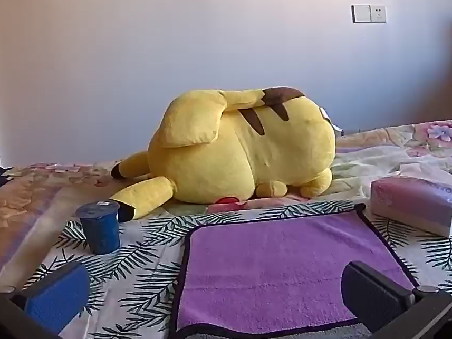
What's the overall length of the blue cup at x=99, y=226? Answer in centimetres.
Roughly 8.2 cm
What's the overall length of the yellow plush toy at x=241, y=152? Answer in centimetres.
Roughly 38.4 cm
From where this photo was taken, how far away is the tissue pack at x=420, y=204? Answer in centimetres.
Roughly 54.5 cm
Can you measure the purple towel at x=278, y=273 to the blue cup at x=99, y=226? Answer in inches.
Roughly 10.5 in
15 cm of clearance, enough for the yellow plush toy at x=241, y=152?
No
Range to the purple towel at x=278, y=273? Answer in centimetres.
Roughly 48.6 cm
